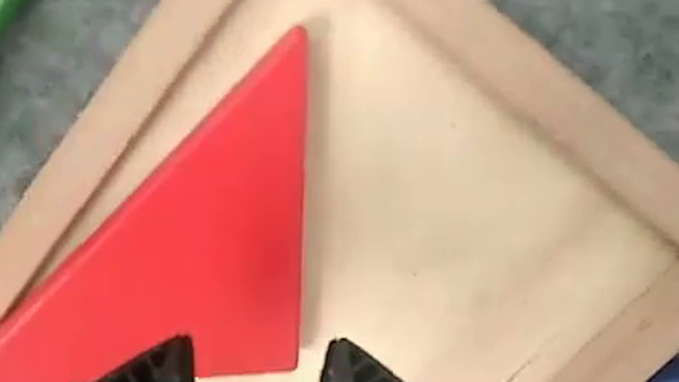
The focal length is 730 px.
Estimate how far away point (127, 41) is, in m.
0.14
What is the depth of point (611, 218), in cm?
15.4
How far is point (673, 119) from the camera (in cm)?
14.7
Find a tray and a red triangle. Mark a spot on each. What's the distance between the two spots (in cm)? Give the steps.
Tray: at (496, 70), depth ≈ 13.7 cm
Red triangle: at (190, 272), depth ≈ 15.3 cm
Offset across the image ≈ 7.0 cm
Depth offset = 15.3 - 13.7 = 1.6 cm
Total distance = sqrt(offset across the image^2 + depth offset^2) = sqrt(7.0^2 + 1.6^2) = 7.2 cm
